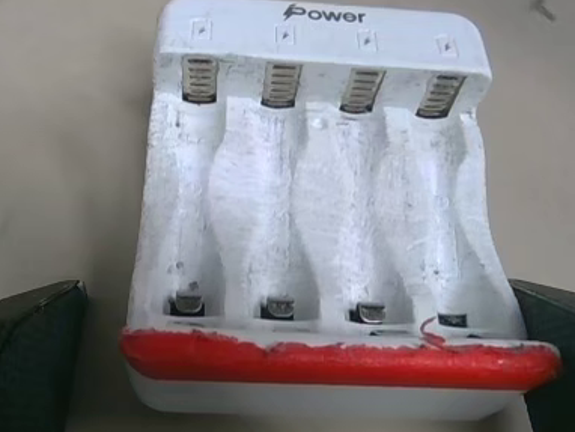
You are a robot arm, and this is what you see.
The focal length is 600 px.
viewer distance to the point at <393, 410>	9.0 centimetres
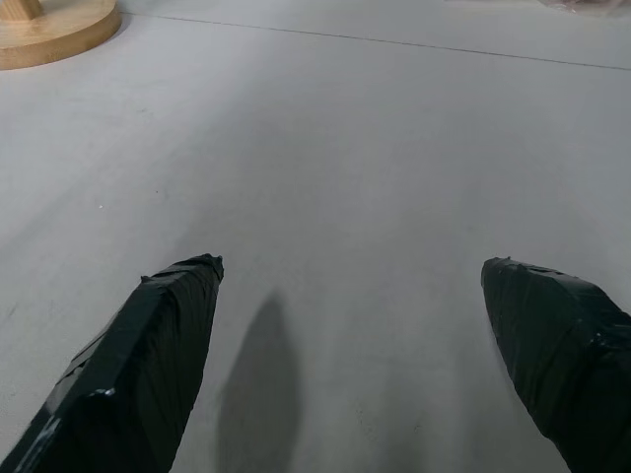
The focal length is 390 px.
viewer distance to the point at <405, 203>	15.2 centimetres
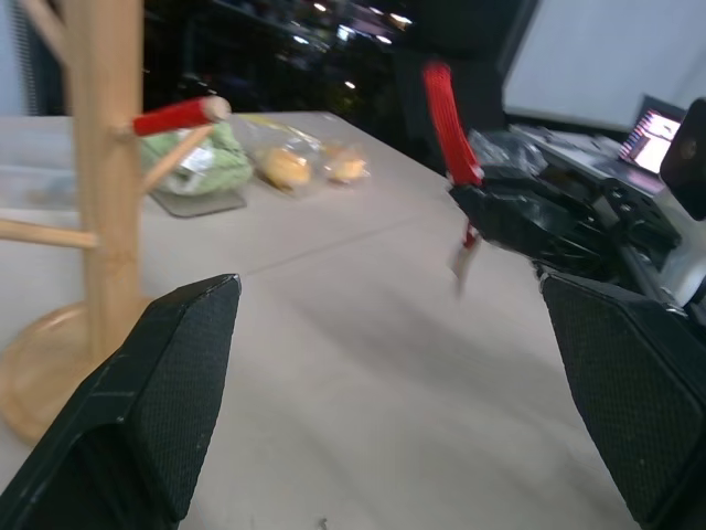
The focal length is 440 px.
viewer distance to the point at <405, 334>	39.2 centimetres
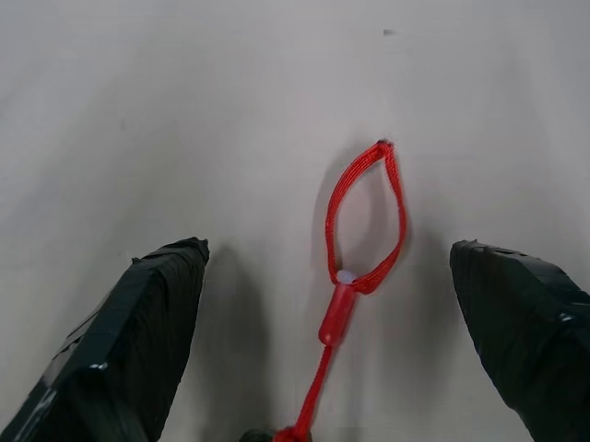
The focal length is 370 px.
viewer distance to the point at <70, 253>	11.2 centimetres
